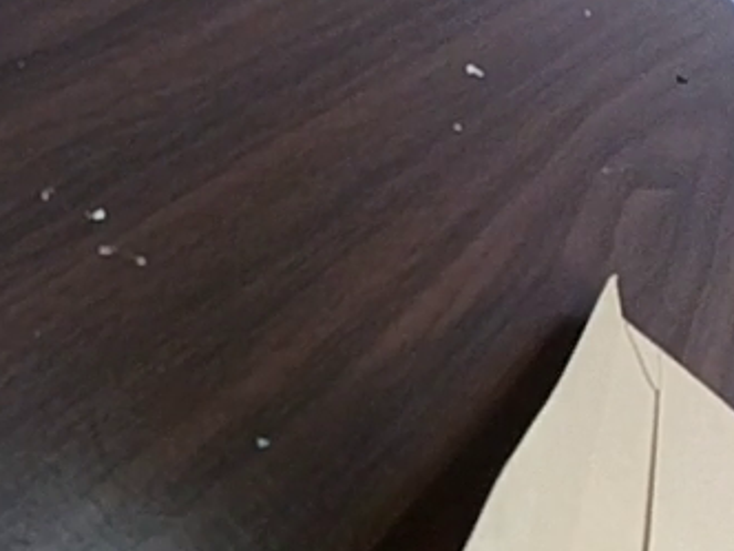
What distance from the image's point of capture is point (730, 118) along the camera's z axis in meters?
0.327

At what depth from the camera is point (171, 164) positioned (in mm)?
157

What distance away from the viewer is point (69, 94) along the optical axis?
155mm

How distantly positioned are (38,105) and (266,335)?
0.235 feet

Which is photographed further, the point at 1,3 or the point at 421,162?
the point at 421,162

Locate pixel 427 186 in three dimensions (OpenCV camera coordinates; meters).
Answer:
(0.016, -0.023, 0.192)

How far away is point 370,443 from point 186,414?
0.037 metres

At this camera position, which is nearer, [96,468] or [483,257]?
[96,468]

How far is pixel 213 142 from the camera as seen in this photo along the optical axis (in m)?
0.166

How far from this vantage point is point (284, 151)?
0.175 meters

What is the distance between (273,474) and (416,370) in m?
0.042

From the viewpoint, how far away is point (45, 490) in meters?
0.110

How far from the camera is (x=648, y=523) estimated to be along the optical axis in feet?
0.555

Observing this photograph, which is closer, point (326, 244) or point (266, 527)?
point (266, 527)

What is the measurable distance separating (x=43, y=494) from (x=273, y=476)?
42 millimetres

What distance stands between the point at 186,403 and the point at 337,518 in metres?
0.035

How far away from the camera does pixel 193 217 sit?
0.153 meters

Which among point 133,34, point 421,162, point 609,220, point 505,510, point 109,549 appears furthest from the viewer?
point 609,220

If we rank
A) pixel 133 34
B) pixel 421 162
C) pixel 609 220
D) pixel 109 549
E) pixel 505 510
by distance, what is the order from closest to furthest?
pixel 109 549 → pixel 505 510 → pixel 133 34 → pixel 421 162 → pixel 609 220

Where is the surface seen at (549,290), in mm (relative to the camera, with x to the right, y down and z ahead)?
(48, 4, 194)

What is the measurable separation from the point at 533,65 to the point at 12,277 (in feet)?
0.633

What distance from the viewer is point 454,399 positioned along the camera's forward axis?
0.160 meters

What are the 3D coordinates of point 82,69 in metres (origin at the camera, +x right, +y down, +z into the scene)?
(-0.065, -0.049, 0.160)
